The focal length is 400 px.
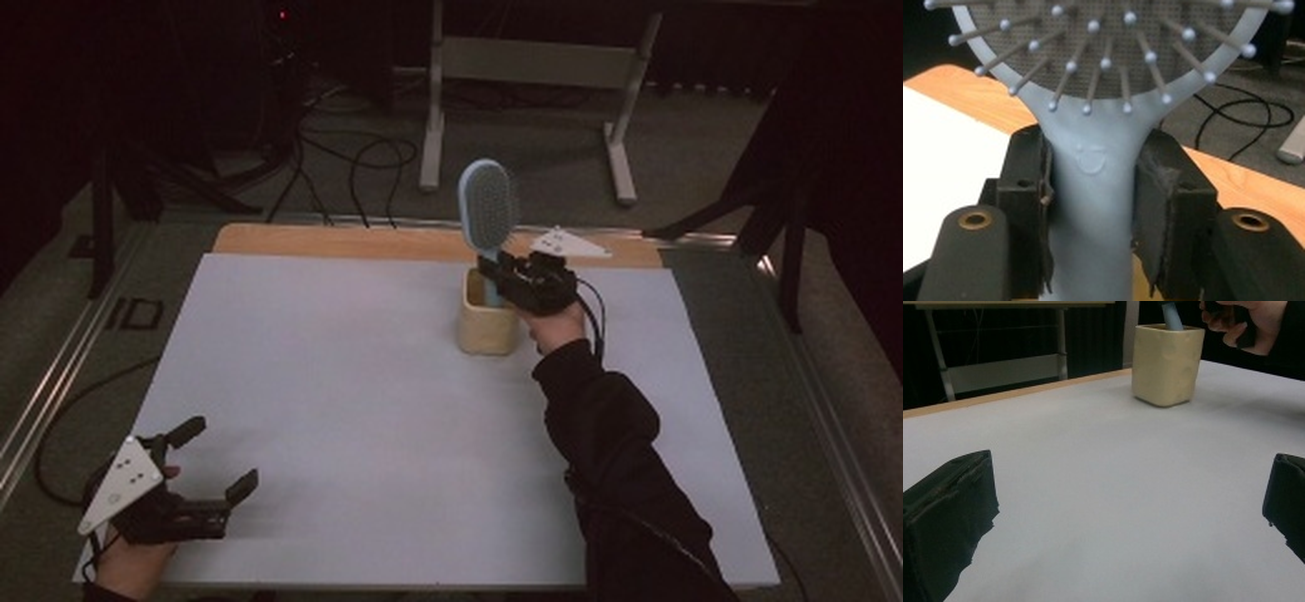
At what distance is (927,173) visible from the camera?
1.098 ft

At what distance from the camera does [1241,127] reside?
1.488m

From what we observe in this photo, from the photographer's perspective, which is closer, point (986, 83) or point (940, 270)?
point (940, 270)

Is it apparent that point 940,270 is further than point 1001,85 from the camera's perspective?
No

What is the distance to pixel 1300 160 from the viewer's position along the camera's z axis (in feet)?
4.286

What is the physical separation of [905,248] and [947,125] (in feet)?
0.523

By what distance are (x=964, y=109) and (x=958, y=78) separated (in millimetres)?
91

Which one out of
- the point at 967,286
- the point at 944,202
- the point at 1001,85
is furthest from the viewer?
the point at 1001,85

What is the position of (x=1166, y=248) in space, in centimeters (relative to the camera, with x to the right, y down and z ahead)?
(1.2, 1.9, 8.1)

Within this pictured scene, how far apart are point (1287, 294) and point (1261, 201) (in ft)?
0.970

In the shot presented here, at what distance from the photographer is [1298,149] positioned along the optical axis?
4.337ft

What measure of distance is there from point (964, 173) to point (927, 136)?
80mm

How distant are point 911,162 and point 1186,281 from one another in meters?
0.328

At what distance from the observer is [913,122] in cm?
40.1

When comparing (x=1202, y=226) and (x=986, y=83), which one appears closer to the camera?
(x=1202, y=226)

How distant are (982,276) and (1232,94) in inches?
67.43

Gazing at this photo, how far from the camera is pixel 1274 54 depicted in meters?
1.656

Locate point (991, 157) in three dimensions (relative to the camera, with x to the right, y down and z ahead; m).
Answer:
(-0.101, 0.006, 0.351)

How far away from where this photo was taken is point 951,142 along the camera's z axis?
14.64 inches

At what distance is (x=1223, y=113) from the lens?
1569 millimetres

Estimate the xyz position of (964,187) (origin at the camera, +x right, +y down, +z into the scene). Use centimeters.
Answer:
(-11.6, 3.1, 32.0)

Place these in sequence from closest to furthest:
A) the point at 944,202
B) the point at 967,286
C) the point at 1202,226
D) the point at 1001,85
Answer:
1. the point at 967,286
2. the point at 1202,226
3. the point at 944,202
4. the point at 1001,85

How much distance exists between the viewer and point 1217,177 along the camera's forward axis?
1.182 feet
